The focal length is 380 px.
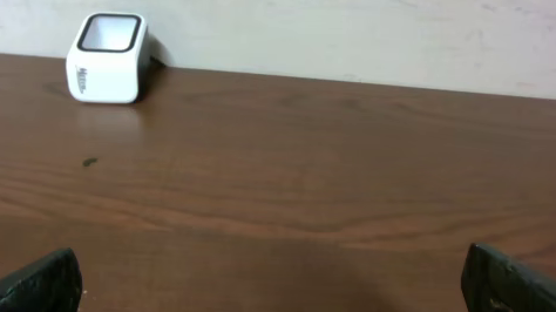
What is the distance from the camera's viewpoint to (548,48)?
1.858 feet

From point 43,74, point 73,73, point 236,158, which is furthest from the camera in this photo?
point 43,74

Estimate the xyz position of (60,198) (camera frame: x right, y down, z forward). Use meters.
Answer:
(-0.196, 0.038, 0.335)

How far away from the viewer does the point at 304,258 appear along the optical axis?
305mm

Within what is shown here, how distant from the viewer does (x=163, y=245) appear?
0.303 m

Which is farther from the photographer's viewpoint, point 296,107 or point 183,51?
point 183,51

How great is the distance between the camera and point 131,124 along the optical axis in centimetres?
44.9

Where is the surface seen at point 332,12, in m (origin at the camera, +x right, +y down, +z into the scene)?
(0.079, -0.209, 0.547)

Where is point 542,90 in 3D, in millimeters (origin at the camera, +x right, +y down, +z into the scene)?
(413, -102, 603)

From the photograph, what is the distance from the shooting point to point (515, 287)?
74 millimetres

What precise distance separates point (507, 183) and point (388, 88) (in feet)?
0.776

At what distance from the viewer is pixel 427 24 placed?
0.552 m

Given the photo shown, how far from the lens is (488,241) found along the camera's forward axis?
341mm

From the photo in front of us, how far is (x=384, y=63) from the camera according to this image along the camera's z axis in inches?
23.09

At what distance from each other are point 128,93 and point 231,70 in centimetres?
18.2

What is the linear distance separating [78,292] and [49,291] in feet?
0.044

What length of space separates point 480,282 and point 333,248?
237 millimetres

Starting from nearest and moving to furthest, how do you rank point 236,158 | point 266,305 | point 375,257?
point 266,305 → point 375,257 → point 236,158

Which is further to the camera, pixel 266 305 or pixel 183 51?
pixel 183 51

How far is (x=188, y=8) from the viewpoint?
0.551 metres

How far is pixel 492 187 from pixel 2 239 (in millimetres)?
458

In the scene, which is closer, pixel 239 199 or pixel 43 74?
pixel 239 199

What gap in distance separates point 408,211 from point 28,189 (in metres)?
0.353
